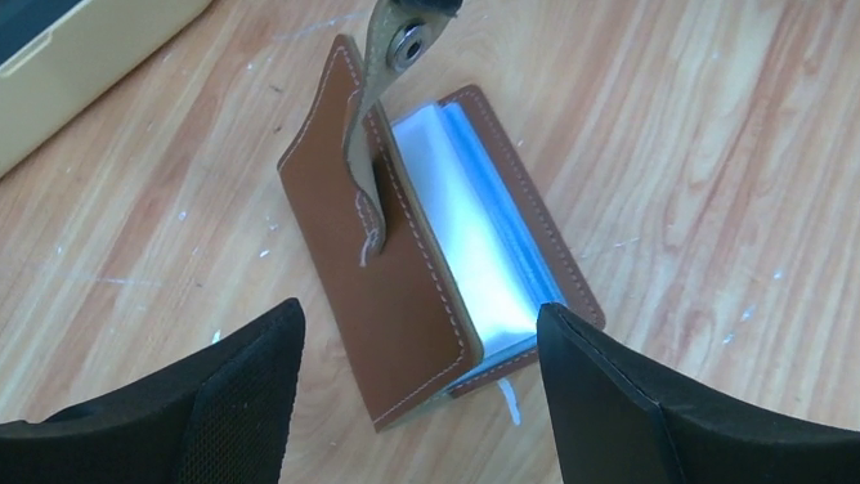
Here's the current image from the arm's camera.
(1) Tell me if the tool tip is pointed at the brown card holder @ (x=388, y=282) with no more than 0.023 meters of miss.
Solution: Yes.
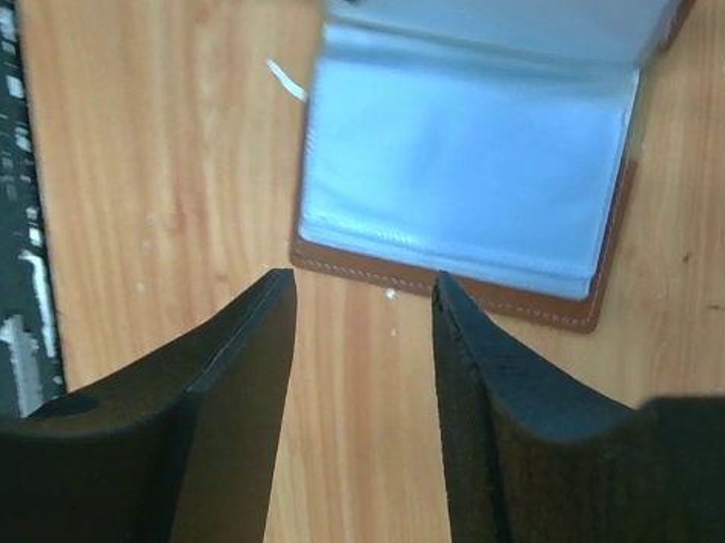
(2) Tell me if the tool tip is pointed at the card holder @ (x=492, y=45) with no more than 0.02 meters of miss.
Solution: No.
